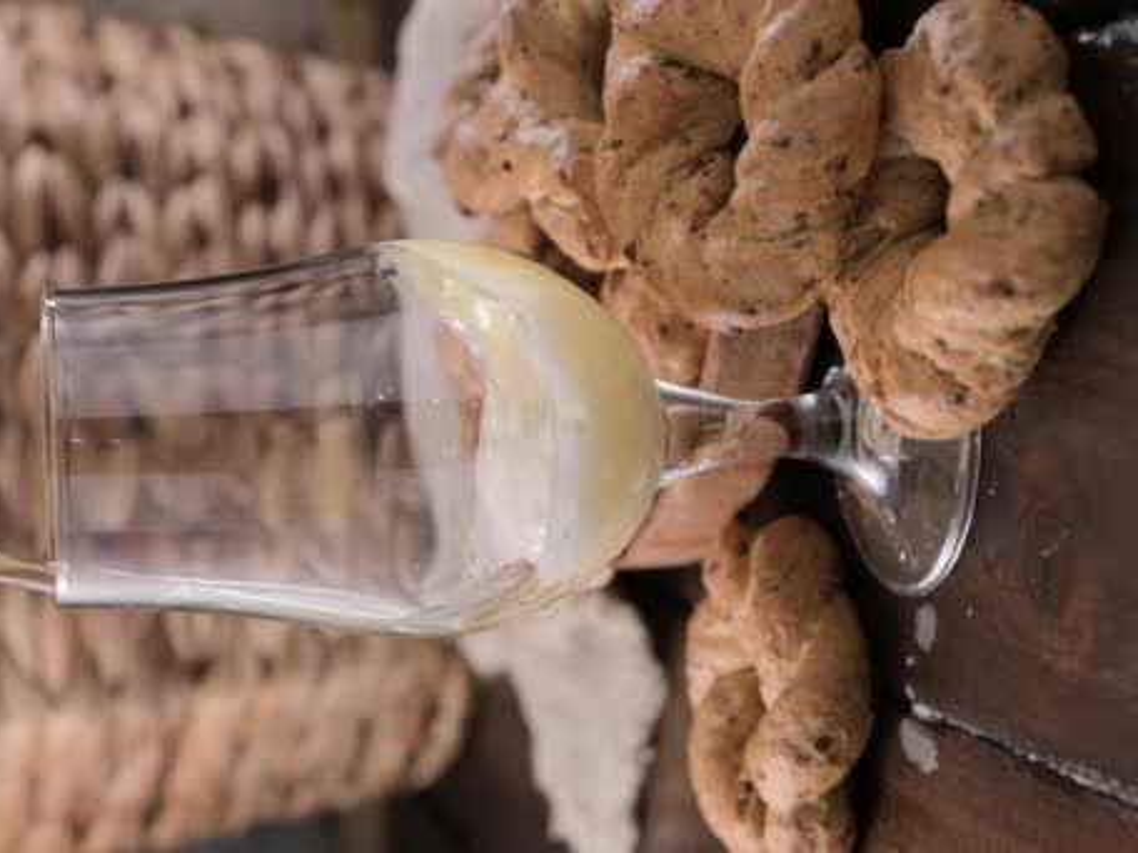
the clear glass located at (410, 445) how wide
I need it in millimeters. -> I'd say 64 mm.
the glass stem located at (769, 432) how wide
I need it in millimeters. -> I'd say 10 mm.
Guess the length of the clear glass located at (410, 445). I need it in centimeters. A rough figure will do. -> 15 cm.
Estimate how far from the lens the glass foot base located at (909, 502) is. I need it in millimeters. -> Somewhere near 369 mm.
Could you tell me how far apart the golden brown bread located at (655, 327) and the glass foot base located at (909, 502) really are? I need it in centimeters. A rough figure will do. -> 6 cm
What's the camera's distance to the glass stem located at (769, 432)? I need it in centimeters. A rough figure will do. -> Around 38 cm.
